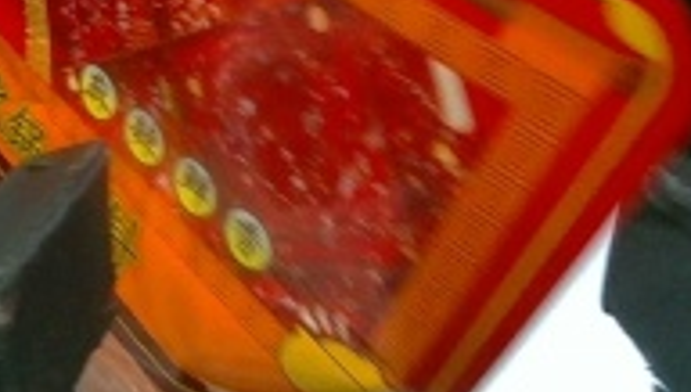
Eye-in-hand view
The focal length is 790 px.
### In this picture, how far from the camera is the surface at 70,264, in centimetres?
8.2 centimetres

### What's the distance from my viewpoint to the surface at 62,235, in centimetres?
7.9 centimetres

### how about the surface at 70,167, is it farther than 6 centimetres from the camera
Yep

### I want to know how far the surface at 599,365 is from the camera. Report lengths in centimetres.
43.4 centimetres

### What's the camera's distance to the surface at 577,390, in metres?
0.417 metres

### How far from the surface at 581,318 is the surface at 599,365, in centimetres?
3.5 centimetres

